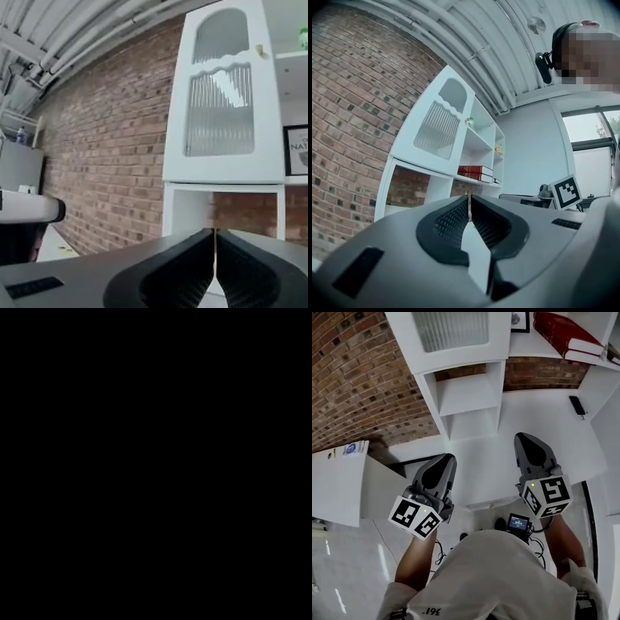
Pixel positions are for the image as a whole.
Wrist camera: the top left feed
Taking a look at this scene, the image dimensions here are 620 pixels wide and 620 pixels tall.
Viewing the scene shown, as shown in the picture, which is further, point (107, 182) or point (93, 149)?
point (93, 149)

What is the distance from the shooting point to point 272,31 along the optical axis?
0.472 m

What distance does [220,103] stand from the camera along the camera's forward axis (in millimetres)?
390

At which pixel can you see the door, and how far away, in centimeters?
[222, 98], 38.8 centimeters

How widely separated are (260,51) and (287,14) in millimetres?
343

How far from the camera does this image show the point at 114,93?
137.2cm

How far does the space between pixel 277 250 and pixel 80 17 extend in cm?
191.8

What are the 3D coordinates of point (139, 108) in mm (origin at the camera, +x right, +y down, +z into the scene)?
(-101, -284, 1110)

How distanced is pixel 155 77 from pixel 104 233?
1.053 m

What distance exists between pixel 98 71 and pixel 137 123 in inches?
40.62

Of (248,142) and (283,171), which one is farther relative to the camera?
(248,142)

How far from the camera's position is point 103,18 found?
1462 mm

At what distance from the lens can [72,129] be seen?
1.756 metres

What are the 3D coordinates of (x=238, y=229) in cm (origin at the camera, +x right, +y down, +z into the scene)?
(30.2, 29.9, 56.8)

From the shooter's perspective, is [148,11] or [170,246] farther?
[148,11]

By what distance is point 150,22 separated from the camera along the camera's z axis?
1342mm

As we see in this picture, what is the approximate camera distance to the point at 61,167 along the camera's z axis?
1764 mm

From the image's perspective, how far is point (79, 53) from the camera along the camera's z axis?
181.0 centimetres
